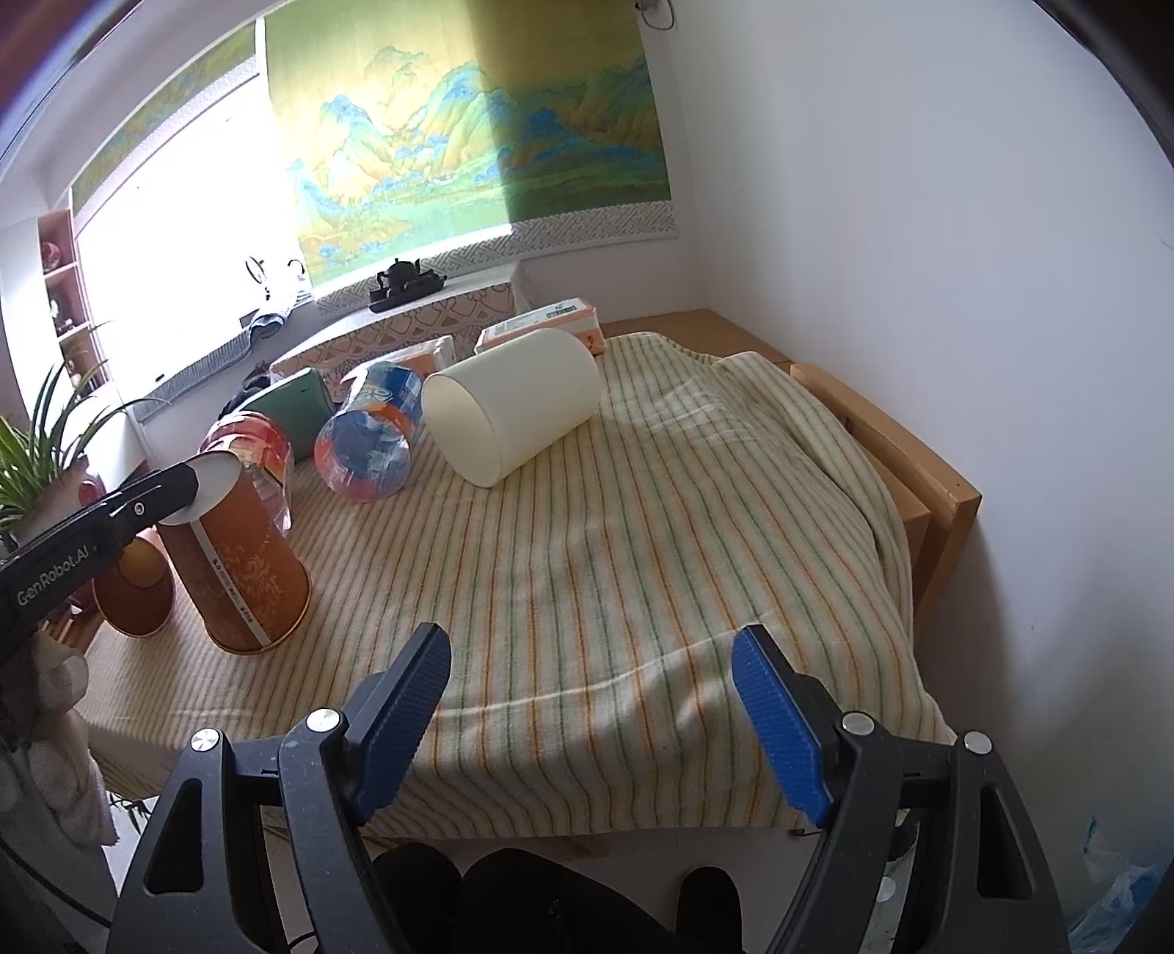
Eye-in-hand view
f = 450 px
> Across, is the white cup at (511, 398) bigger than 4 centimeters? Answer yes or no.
Yes.
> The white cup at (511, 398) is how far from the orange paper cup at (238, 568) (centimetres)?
16.7
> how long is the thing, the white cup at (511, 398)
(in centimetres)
11.0
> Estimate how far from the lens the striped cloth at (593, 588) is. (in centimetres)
18.6
